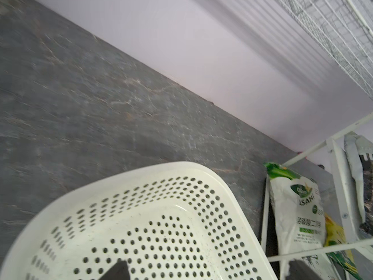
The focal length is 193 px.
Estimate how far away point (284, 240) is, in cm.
36.6
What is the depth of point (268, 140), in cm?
59.3
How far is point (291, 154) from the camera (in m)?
0.636
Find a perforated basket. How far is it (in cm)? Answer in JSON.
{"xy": [167, 167], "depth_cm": 23.8}
